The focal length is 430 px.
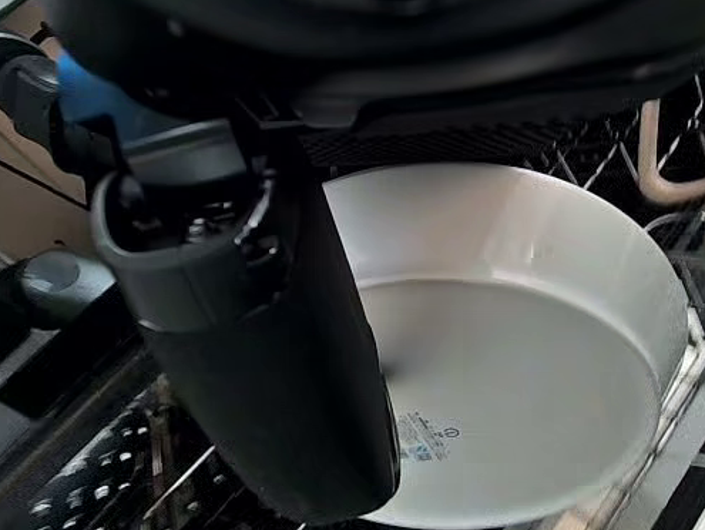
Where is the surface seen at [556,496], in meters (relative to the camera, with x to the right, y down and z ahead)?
(0.085, 0.097, 0.174)

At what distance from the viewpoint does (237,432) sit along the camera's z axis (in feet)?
0.247

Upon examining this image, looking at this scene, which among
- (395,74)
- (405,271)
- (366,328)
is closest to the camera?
(395,74)

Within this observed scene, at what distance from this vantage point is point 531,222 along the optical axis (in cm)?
11.1

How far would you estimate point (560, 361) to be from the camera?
11.8cm

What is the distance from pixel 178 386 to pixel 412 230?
0.069 metres

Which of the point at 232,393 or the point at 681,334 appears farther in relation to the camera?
the point at 681,334

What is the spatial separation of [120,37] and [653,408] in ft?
0.522

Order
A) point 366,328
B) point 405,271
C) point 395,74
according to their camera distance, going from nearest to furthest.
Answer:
point 395,74 < point 366,328 < point 405,271

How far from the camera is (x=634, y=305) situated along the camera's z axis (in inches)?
4.54

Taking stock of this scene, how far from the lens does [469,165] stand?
114 mm

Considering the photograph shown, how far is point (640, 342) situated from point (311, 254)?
101mm

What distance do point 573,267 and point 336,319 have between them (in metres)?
0.072

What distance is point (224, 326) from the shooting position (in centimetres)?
6.3

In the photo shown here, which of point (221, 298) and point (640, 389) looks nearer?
point (221, 298)

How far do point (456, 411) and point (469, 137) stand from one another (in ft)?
0.326

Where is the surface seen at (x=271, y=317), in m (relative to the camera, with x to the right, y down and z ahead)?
(-0.012, 0.008, 0.064)

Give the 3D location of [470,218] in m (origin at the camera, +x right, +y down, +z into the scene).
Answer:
(0.031, -0.012, 0.112)

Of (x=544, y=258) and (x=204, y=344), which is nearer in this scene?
(x=204, y=344)

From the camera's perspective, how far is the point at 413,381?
137mm

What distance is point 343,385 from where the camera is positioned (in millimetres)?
76

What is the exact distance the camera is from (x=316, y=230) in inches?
2.65

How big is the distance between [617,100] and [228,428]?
0.251 feet
